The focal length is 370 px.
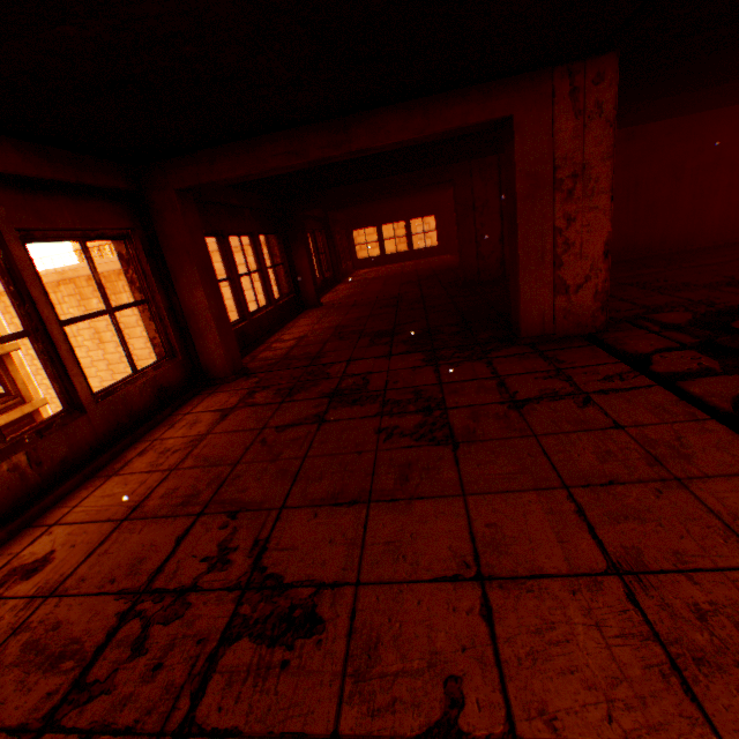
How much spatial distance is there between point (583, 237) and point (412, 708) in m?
4.27

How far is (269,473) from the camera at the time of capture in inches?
106

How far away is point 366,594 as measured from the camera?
1647mm

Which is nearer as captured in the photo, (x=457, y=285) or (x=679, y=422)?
(x=679, y=422)

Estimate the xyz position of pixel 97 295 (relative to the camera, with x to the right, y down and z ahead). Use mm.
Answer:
(-31185, -8541, 42375)

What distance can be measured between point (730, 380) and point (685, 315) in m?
1.69

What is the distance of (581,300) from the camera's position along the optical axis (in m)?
4.15

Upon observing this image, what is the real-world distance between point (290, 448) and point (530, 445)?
5.89ft

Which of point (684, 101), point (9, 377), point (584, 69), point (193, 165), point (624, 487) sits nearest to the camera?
point (624, 487)

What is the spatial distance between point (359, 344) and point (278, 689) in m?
4.49

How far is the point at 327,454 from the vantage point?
280 cm

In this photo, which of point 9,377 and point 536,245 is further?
point 9,377

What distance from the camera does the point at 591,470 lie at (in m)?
2.14

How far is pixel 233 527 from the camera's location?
2215 millimetres

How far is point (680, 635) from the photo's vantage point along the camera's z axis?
1.29 meters

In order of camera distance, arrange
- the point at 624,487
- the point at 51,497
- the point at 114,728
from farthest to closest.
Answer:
the point at 51,497
the point at 624,487
the point at 114,728

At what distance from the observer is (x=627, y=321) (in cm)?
442

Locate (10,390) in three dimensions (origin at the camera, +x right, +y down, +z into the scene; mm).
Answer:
(-16859, 1004, 17375)

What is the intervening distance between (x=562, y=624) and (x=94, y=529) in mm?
2743

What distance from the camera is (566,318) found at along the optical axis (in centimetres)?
423

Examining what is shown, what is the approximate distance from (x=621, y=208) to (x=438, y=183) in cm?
407

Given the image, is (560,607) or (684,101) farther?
(684,101)

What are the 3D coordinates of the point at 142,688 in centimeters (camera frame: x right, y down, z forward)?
(-88, 124, 143)
